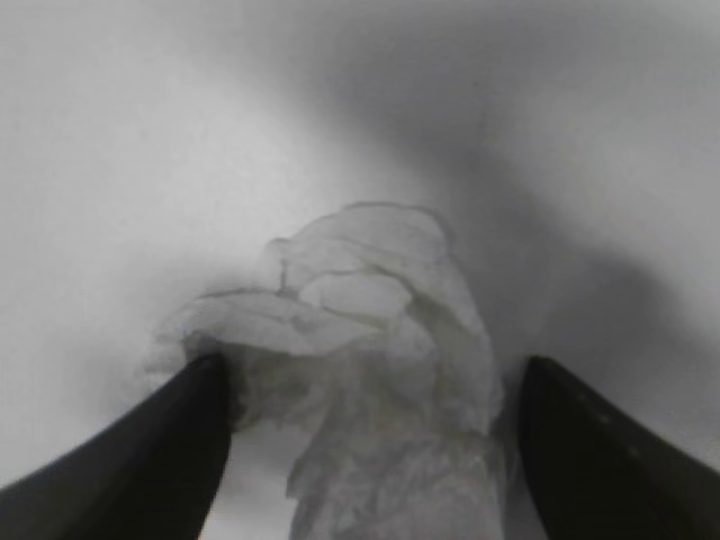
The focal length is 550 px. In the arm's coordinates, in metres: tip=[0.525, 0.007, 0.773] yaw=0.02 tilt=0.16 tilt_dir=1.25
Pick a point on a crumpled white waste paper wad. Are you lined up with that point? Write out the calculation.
Crumpled white waste paper wad: pixel (366, 297)
Going straight down, the gripper lands at: (370, 397)
Offset right in the image ~ -0.001 m
Offset up in the image ~ 0.026 m
Image right, in the arm's axes = (cos(yaw), sin(yaw)) = (cos(0.02), sin(0.02)) = (1.000, 0.020)
Image up, in the arm's axes = (-sin(yaw), cos(yaw)) = (-0.020, 1.000)
Move = offset right * image right + offset up * image up = -0.001 * (1.000, 0.020) + 0.026 * (-0.020, 1.000) = (-0.002, 0.026) m
Target = tip + move = (0.525, 0.007) + (-0.002, 0.026) = (0.523, 0.033) m
Distance to move = sqrt((-0.002)**2 + 0.026**2) = 0.026 m
Lined up (within 0.02 m)? 0.026 >= 0.02, so no
